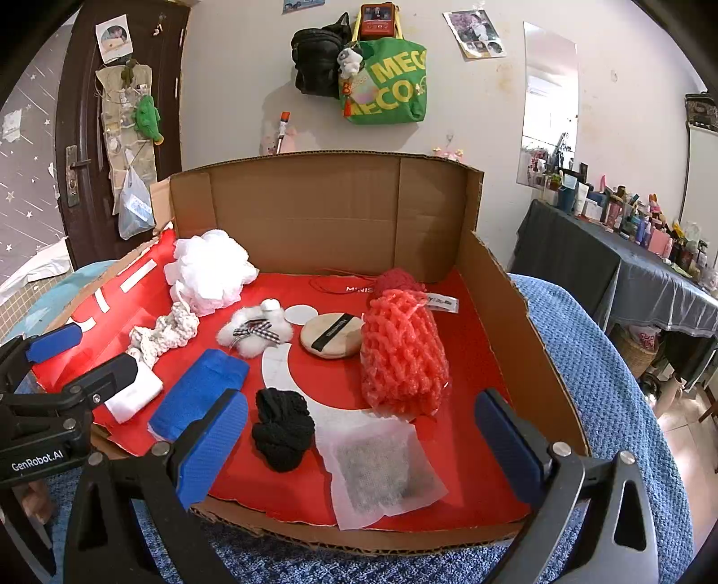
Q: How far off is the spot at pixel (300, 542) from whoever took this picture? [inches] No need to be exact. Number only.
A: 3
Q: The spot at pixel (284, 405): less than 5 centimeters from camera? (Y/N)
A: N
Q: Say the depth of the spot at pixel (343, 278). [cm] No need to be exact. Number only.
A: 30
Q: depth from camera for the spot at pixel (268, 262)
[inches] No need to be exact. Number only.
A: 12
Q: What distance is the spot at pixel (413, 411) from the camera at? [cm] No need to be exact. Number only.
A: 15
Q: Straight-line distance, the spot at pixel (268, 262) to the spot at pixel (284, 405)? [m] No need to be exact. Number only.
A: 0.22
